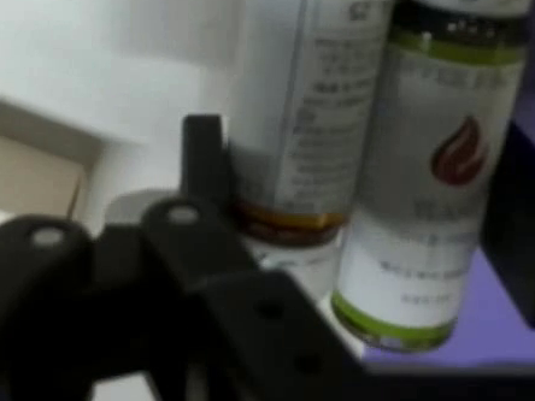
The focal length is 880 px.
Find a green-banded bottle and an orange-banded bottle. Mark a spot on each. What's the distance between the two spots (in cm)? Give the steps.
Green-banded bottle: at (440, 140), depth: about 14.6 cm
Orange-banded bottle: at (319, 43), depth: about 13.8 cm
Gap across the image: about 2.6 cm
Depth gap = 14.6 - 13.8 = 0.8 cm
Total distance = sqrt(gap across the image^2 + depth gap^2) = sqrt(2.6^2 + 0.8^2) = 2.7 cm
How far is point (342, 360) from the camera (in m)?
0.088
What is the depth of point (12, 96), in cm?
19.6
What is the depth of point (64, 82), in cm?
19.4
